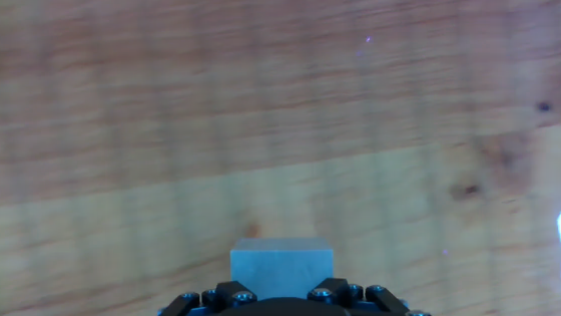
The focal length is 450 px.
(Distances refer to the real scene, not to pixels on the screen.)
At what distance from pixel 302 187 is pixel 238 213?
5.5 cm

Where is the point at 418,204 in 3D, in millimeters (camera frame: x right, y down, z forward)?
(112, 37, 365)

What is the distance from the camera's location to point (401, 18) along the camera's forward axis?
35.9 centimetres

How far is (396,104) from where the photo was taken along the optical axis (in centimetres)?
36.2

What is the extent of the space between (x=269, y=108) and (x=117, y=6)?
0.457 ft

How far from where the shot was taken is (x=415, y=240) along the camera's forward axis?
0.366m

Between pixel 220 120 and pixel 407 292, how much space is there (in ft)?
0.674

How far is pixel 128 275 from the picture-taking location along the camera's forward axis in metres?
0.361

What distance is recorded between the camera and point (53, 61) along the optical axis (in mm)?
352

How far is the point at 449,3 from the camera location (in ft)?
1.180

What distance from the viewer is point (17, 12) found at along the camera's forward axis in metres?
0.350

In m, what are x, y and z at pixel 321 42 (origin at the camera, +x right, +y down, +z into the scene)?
(0.032, -0.090, 0.358)

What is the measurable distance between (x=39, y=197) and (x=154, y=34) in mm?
155

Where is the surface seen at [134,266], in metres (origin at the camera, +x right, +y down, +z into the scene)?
(-0.116, 0.086, 0.361)

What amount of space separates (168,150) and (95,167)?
58mm

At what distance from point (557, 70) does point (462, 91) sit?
0.259 feet

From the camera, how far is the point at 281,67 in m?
0.358

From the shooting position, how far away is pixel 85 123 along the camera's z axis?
35.5 cm
